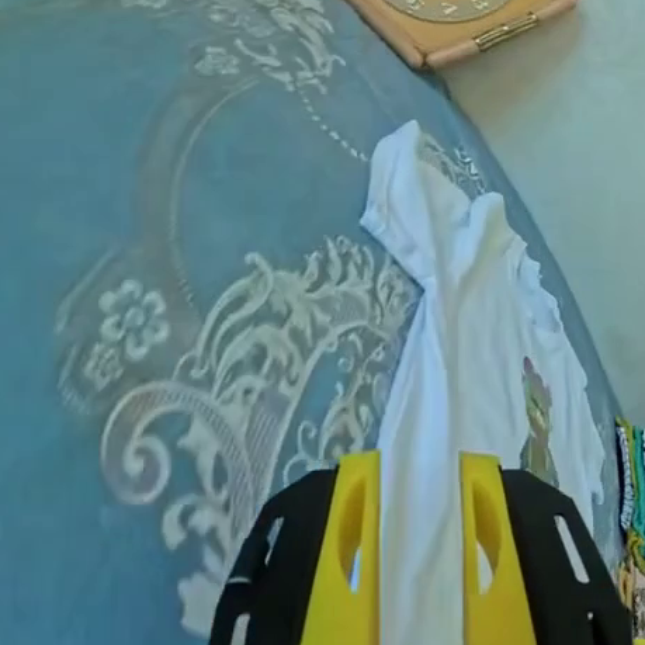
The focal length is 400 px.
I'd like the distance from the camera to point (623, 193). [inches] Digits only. 29.2
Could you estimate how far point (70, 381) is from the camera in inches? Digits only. 6.9
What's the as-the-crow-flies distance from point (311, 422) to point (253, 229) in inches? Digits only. 5.6
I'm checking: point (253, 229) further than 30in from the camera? No
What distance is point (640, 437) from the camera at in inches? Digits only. 34.7
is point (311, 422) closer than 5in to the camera No
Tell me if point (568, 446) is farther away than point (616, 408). No
